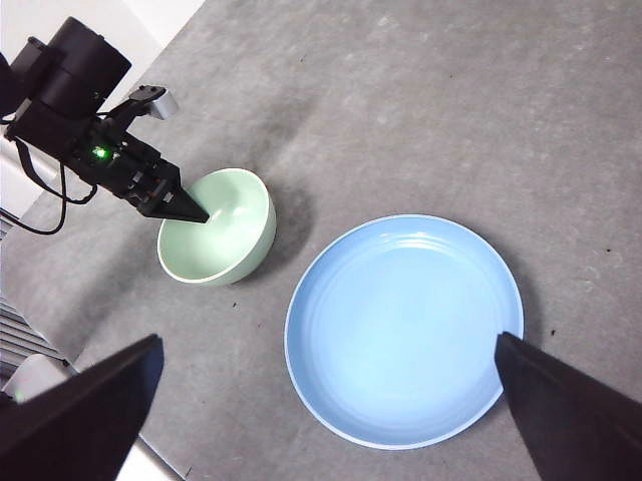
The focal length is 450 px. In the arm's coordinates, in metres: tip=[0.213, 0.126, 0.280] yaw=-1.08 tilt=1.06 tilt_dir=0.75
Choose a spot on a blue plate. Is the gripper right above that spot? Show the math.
Blue plate: pixel (399, 310)
Going straight down, the gripper lands: below the picture
Error right in the picture ≈ -0.043 m
Error up in the picture ≈ 0.135 m
Picture right, in the arm's axes = (cos(yaw), sin(yaw)) = (cos(-1.08), sin(-1.08)) = (0.471, -0.882)
Picture up, in the arm's axes = (-sin(yaw), cos(yaw)) = (0.882, 0.471)
Move = error right · picture right + error up · picture up = -0.043 · (0.471, -0.882) + 0.135 · (0.882, 0.471) = (0.099, 0.102) m
New position = tip + move = (0.213, 0.126) + (0.099, 0.102) = (0.312, 0.228) m
Distance to move = √(0.099² + 0.102²) = 0.142 m
Lined up (within 0.02 m)? 0.142 ≥ 0.02, so no
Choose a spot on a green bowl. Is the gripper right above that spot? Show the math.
Green bowl: pixel (215, 253)
Going straight down, the gripper lands: below the picture
Error right in the picture ≈ -0.241 m
Error up in the picture ≈ 0.237 m
Picture right, in the arm's axes = (cos(yaw), sin(yaw)) = (cos(-1.08), sin(-1.08)) = (0.471, -0.882)
Picture up, in the arm's axes = (-sin(yaw), cos(yaw)) = (0.882, 0.471)
Move = error right · picture right + error up · picture up = -0.241 · (0.471, -0.882) + 0.237 · (0.882, 0.471) = (0.096, 0.324) m
New position = tip + move = (0.213, 0.126) + (0.096, 0.324) = (0.309, 0.450) m
Distance to move = √(0.096² + 0.324²) = 0.338 m
Lined up (within 0.02 m)? 0.338 ≥ 0.02, so no
